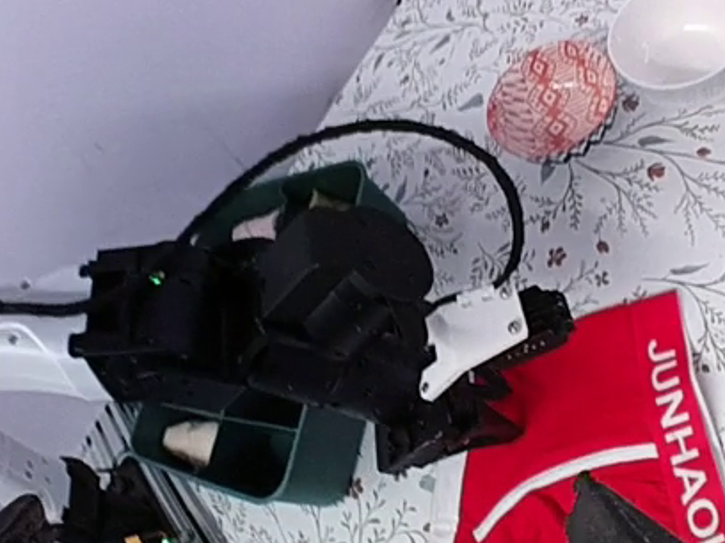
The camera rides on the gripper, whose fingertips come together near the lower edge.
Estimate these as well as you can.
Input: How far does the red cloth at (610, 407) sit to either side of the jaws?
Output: right: 20.4 cm
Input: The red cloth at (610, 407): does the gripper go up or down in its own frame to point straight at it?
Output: down
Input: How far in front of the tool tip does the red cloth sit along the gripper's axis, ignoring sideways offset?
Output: 20.7 cm
